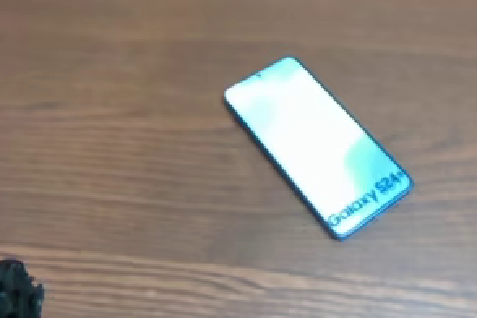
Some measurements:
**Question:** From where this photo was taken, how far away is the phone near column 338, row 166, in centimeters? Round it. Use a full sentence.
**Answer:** The phone near column 338, row 166 lies at roughly 40 centimeters from the camera.

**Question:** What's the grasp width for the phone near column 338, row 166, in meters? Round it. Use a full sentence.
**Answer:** The estimated width of the phone near column 338, row 166 is 0.07 meters.

